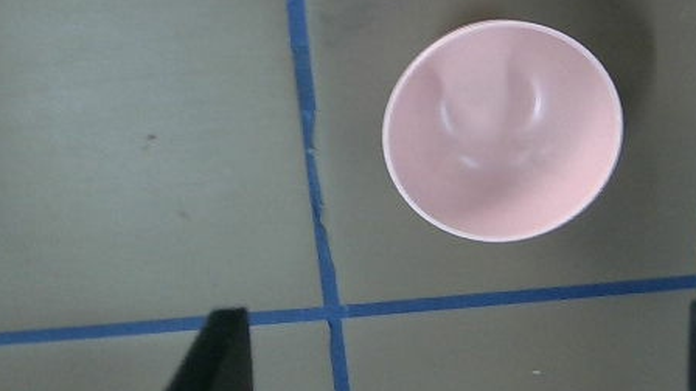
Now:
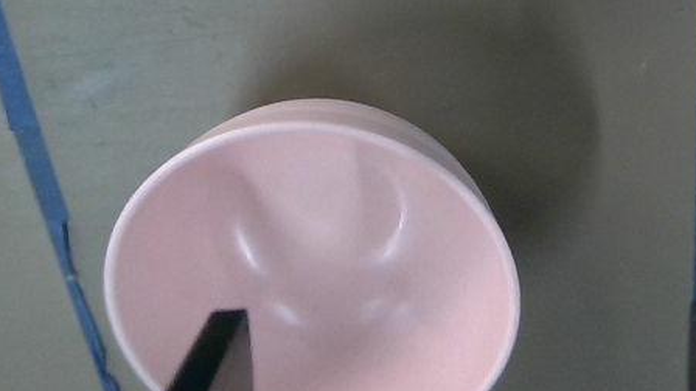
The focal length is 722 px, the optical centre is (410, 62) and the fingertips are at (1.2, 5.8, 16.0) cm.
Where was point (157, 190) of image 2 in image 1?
[416, 68]
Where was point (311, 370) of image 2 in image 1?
[484, 194]
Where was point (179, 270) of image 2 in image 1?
[410, 128]
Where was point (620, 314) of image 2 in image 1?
[661, 179]
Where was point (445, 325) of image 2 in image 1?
[560, 167]
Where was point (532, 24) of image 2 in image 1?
out of view
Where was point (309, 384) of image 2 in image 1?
[484, 202]
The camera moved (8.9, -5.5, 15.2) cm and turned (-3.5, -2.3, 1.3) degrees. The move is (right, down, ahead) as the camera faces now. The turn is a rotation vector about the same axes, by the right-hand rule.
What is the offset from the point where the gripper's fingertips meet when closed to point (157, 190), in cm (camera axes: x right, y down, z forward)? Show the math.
Same point in image 1: (416, 68)
Lens distortion: small
With the camera's turn undone = (416, 68) rotated by (3.5, 2.3, -1.3) degrees = (445, 23)
Shift in x = 445 - 157 = 288 px
Pixels from centre = 445 - 410 = 35 px
Depth = (focal length * move right - pixels from centre * move ahead) / shift = (722 * 8.9 - 35 * 15.2) / 288 = (6425.8 - 532) / 288 = 5893.8 / 288 = 20.5 cm
Right of the camera = (x - centre x) * depth / focal length = (157 - 410) * 20.5 / 722 = -7.2 cm
Down from the camera = (y - centre y) * depth / focal length = (190 - 62) * 20.5 / 722 = 3.6 cm
From the fingertips = (right, down, depth) - fingertips = (-7.2, 3.6, 20.5) - (1.2, 5.8, 16.0) = (-8.4, -2.2, 4.5) cm
If I closed now, would that point be between the fingertips? no
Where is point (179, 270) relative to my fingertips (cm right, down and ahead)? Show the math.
Same point in image 1: (410, 128)
Lens distortion: small
With the camera's turn undone = (410, 128) rotated by (3.5, 2.3, -1.3) degrees = (440, 83)
Shift in x = 440 - 179 = 261 px
Pixels from centre = 440 - 410 = 30 px
Depth = (focal length * move right - pixels from centre * move ahead) / shift = (722 * 8.9 - 30 * 15.2) / 261 = (6425.8 - 456) / 261 = 5969.8 / 261 = 22.9 cm
Right of the camera = (x - centre x) * depth / focal length = (179 - 410) * 22.9 / 722 = -7.3 cm
Down from the camera = (y - centre y) * depth / focal length = (270 - 62) * 22.9 / 722 = 6.6 cm
From the fingertips = (right, down, depth) - fingertips = (-7.3, 6.6, 22.9) - (1.2, 5.8, 16.0) = (-8.5, 0.8, 6.9) cm
If I closed now, would that point be between the fingertips? no
